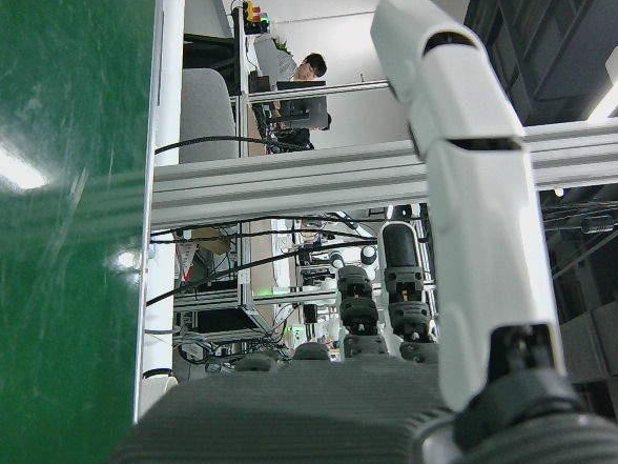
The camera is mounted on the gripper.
Query: Give me the depth of the spot at pixel (429, 436). (Unit: cm) Round it.
Result: Roughly 7 cm.
Query: Compare the depth of the spot at pixel (402, 276) and the spot at pixel (127, 72); which is closer to the camera?
Result: The spot at pixel (402, 276).
Query: So how far away from us is the spot at pixel (88, 299) in this picture, in cm? Round it.
Result: Roughly 25 cm.
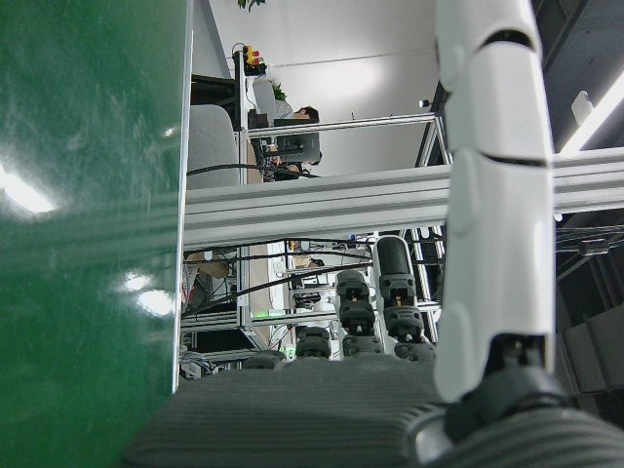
Query: Give me the depth of the spot at pixel (320, 420). (Unit: cm) Round it.
Result: Roughly 7 cm.
Query: Compare the depth of the spot at pixel (112, 120) and the spot at pixel (235, 423); which is closer to the camera?
Result: The spot at pixel (235, 423).
Query: So how far away from us is the spot at pixel (353, 184) in this picture, in cm? Round it.
Result: Roughly 47 cm.
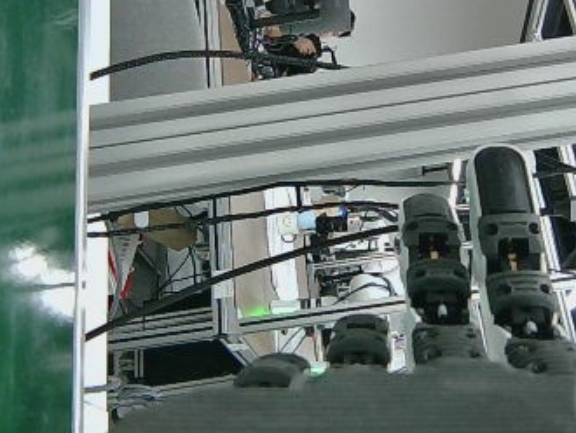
Query: Give me the depth of the spot at pixel (58, 426). (Unit: cm) Round it.
Result: Roughly 28 cm.
Query: Compare the depth of the spot at pixel (383, 91) and the spot at pixel (538, 407); which is closer to the camera?
Result: The spot at pixel (538, 407).
Query: So how far away from us is the spot at pixel (559, 58) in this picture, in cm? Round it.
Result: Roughly 46 cm.
